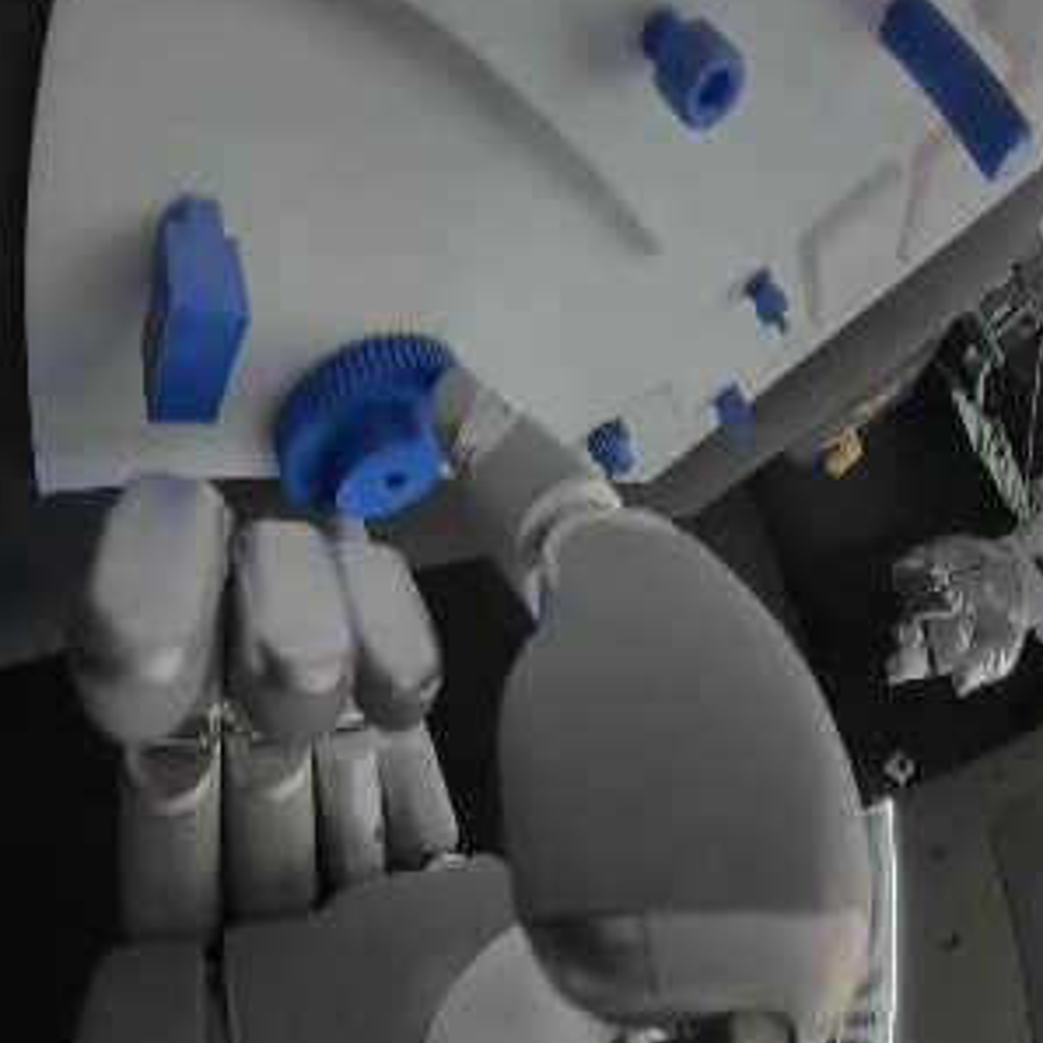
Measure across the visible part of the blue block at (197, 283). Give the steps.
True size ~ 3.1 cm
Edge pixels: (197, 197), (197, 425)
Apparent size = 425 - 197 = 228 px
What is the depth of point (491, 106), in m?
0.071
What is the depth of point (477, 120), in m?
0.073
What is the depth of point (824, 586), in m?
2.267
